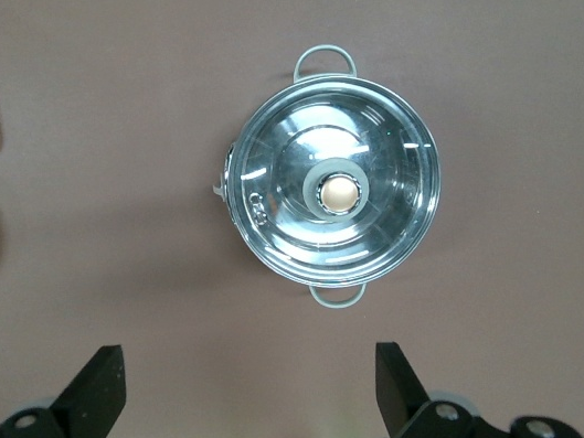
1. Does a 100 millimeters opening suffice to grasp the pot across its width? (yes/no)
No
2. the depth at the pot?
429 millimeters
